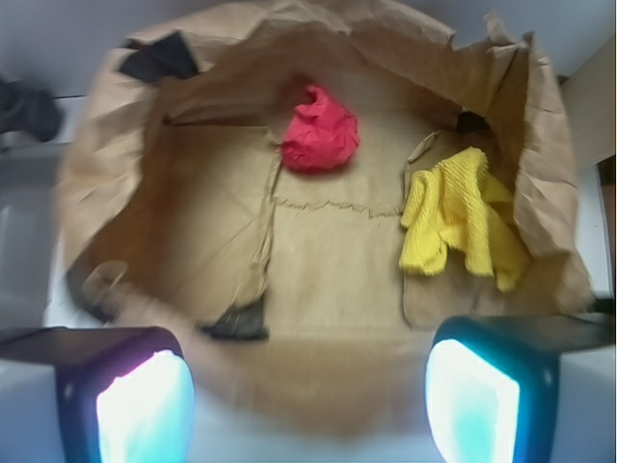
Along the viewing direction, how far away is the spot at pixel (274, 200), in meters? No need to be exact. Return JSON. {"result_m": 0.25}
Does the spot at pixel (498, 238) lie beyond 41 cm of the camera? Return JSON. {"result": false}
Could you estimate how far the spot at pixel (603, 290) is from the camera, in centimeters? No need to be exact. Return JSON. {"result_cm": 23}
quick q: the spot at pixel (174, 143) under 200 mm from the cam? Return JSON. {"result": false}
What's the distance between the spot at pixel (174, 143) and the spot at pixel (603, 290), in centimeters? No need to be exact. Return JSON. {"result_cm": 37}
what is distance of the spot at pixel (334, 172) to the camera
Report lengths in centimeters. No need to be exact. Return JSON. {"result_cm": 25}
